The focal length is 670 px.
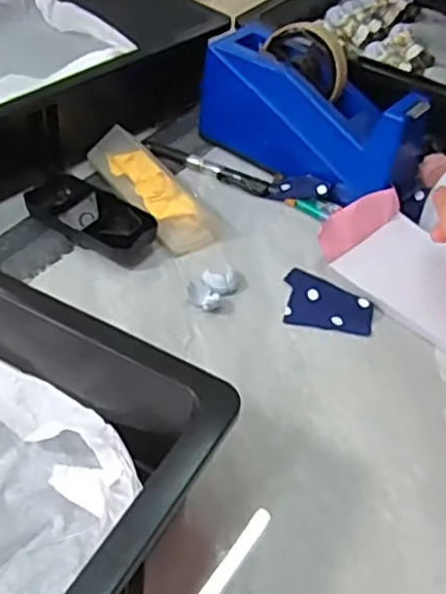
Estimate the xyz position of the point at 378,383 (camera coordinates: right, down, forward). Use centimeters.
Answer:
(10.9, 6.1, 48.3)

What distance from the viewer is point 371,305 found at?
1.702 ft

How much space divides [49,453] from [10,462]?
0.023 meters

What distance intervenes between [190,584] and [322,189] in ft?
1.144

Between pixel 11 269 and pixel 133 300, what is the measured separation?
4.06 inches

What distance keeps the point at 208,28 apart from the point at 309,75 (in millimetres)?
141

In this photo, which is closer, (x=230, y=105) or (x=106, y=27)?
(x=230, y=105)

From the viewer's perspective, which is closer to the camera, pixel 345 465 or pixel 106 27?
pixel 345 465

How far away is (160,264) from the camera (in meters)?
0.546

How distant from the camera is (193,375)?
0.352 metres

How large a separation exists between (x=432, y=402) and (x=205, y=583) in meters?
0.206

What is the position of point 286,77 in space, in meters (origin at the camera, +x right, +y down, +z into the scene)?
(0.054, -0.186, 0.574)

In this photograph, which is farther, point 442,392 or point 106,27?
point 106,27

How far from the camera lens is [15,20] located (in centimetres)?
77.0

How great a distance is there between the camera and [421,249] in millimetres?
564

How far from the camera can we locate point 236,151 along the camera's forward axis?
64.8cm

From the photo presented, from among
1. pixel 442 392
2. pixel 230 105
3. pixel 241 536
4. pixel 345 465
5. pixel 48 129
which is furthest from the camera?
pixel 230 105

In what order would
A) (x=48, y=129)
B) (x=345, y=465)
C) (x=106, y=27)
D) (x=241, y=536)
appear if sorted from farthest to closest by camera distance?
(x=106, y=27) → (x=48, y=129) → (x=345, y=465) → (x=241, y=536)

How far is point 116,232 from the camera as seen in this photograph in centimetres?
54.9

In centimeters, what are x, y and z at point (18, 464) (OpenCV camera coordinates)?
(-12.3, 10.1, 39.8)

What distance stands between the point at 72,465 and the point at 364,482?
0.179 m

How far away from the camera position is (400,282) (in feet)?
1.808

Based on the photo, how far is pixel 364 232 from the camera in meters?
0.560
